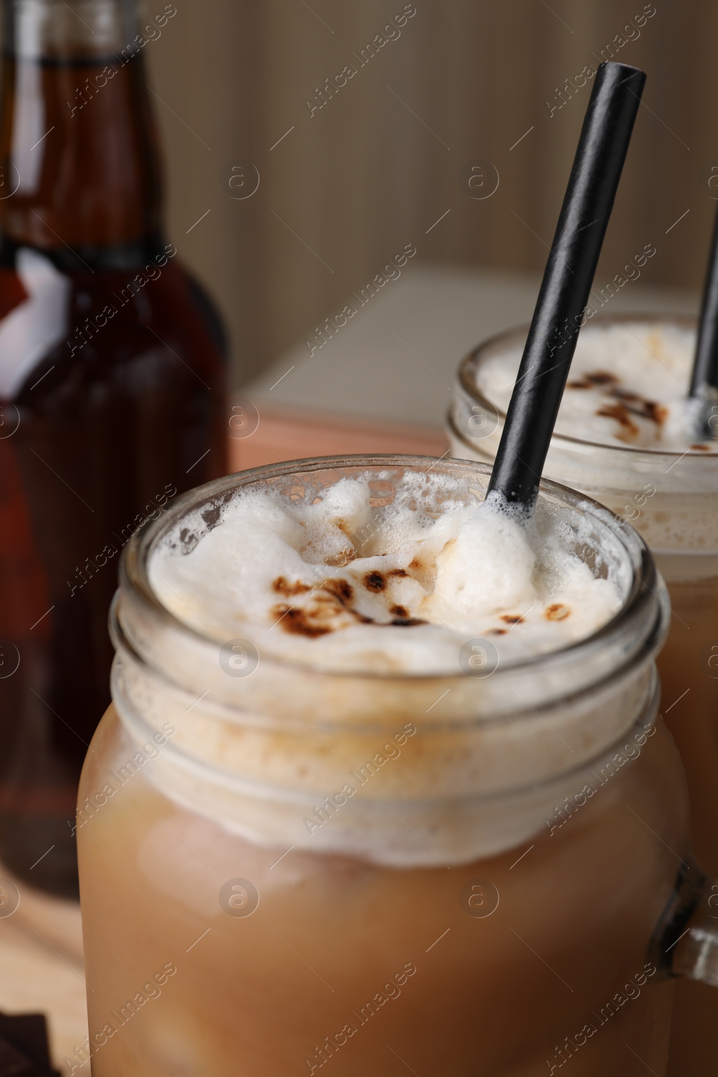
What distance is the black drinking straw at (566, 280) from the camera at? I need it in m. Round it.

0.24

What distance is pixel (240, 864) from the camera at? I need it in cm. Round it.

22

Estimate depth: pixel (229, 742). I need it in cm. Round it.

22

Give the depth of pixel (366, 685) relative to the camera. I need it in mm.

206

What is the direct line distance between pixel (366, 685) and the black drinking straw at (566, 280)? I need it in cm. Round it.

7

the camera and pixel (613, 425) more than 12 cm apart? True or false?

true

